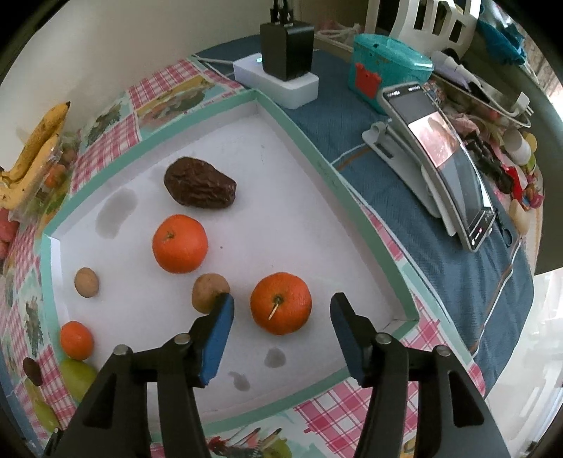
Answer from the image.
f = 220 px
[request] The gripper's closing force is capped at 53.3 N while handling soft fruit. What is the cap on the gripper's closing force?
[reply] The closing force is capped at 53.3 N.
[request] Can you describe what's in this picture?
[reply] A black gripper reaches over a white tray with a green rim that holds orange and brown fruit-like items, on a patterned tablecloth with bananas, a phone on a stand and a basket of odds and ends around it.
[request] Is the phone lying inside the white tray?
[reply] No, the phone is outside the tray, on a stand to the right.
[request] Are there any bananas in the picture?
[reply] Yes, there are bananas near the top left corner.
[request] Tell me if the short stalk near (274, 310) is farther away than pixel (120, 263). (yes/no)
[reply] no
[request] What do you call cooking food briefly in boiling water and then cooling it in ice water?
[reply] Blanching
